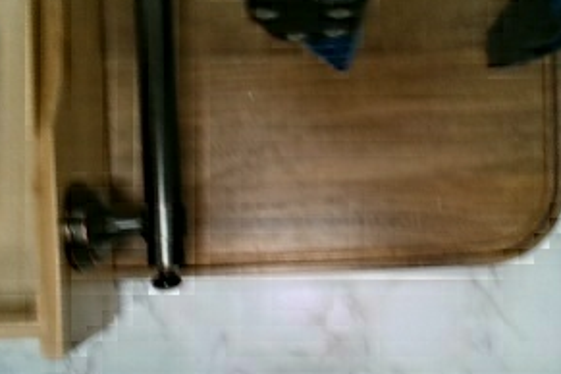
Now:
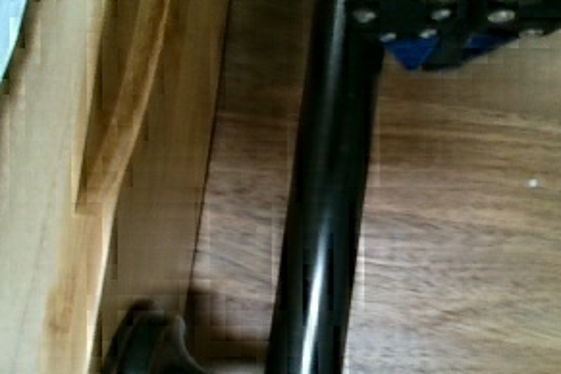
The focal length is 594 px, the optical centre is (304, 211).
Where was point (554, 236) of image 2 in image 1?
[266, 121]
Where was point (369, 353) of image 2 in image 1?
hidden
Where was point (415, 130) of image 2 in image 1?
[181, 74]
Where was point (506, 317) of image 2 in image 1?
[246, 170]
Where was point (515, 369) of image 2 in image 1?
[256, 197]
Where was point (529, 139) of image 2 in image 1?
[245, 70]
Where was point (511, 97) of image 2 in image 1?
[231, 47]
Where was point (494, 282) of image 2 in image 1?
[238, 152]
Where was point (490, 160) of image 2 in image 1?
[225, 85]
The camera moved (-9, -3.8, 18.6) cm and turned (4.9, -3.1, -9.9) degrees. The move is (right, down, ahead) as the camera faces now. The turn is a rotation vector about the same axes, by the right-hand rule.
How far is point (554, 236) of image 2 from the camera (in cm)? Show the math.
Same point in image 1: (266, 121)
Lens distortion: small
Without the rotation = (266, 121) rotated by (-4.9, 3.1, 9.9) degrees = (310, 170)
Disparity in x = 310 − 554 = -244 px
Pixels from centre = 310 − 304 = 6 px
Depth = (focal length × move right − pixels from centre × move ahead) / disparity = (594 × (-9) − 6 × 18.6) / (-244) = (-5346 − 111.6) / (-244) = -5457.6 / (-244) = 22.4 cm
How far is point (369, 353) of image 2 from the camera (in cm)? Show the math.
Same point in image 1: hidden, so can't triangulate
Estimated depth ≈ 22.5 cm
